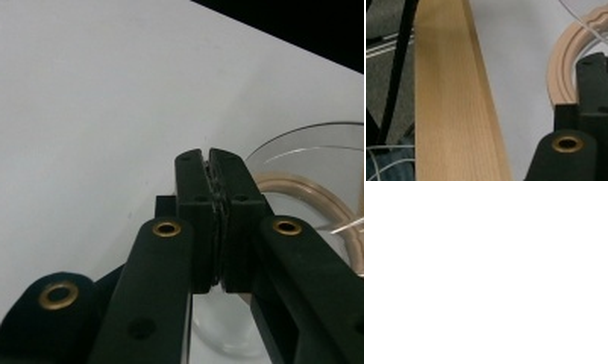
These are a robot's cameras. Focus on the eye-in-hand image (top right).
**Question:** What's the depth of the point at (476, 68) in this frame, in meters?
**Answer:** 0.304

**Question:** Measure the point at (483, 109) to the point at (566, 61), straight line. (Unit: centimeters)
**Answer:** 10.3

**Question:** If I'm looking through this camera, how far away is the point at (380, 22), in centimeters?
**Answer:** 168.1

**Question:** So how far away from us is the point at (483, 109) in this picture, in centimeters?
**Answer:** 27.8

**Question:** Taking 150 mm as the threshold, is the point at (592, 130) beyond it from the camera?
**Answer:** nope

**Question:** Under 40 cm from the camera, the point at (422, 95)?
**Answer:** yep

